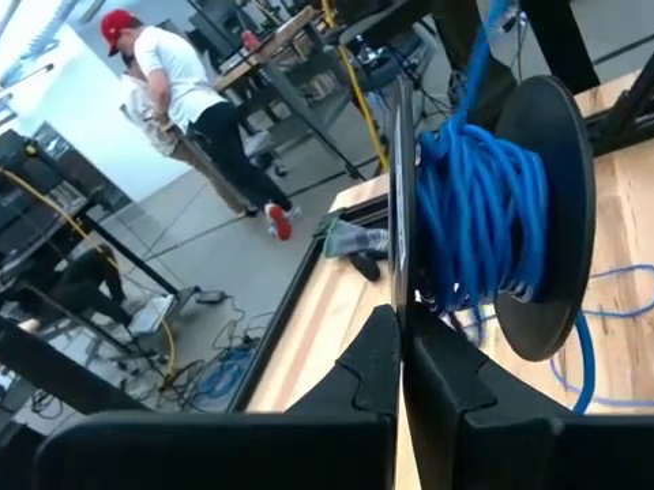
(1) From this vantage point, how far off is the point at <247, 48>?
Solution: 9.6 feet
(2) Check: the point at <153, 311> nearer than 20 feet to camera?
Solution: Yep
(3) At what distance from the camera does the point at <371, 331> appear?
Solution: 0.3 feet
